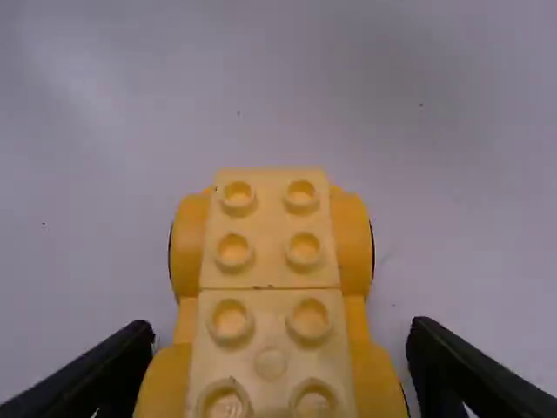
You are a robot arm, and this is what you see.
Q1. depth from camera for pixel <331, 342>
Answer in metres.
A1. 0.07

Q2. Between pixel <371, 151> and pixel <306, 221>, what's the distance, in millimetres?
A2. 90

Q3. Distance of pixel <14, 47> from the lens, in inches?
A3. 9

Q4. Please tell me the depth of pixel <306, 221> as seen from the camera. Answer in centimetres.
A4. 9

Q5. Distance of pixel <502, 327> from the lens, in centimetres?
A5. 11

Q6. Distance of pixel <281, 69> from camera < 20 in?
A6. yes

